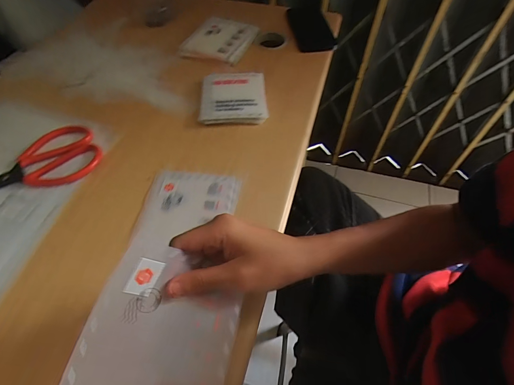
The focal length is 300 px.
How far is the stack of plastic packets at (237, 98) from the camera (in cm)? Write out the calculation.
Endpoints: (200, 99), (266, 99)
Physical size ≈ 10.7 cm
Size in the image = 266 - 200 = 66 px
Depth = focal length · physical size / size in the image = 300 · 10.7 / 66 = 48.6 cm
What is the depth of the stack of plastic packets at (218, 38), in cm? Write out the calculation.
Endpoints: (179, 54), (258, 29)
Physical size ≈ 16.2 cm
Size in the image = √((258 - 179)² + (54 - 29)²) = 83 px
Depth = focal length · physical size / size in the image = 300 · 16.2 / 83 = 58.6 cm
